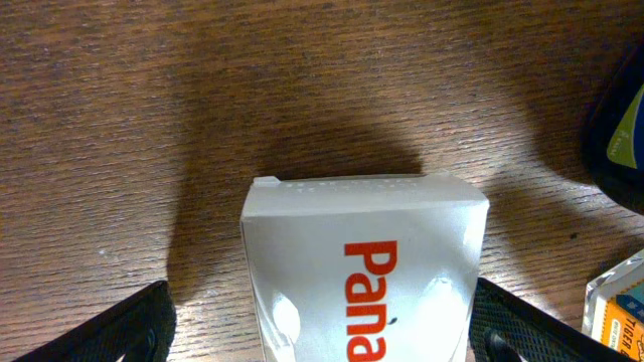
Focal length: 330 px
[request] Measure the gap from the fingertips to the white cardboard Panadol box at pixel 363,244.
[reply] 38 millimeters.
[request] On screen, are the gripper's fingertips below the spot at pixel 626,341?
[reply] No.
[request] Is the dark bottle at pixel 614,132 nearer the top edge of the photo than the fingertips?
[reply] Yes.
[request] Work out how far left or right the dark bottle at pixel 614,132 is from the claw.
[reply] 72 millimeters right.
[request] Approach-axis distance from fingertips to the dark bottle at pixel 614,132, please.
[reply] 5 millimeters.
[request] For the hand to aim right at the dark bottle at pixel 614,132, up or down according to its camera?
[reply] Up.
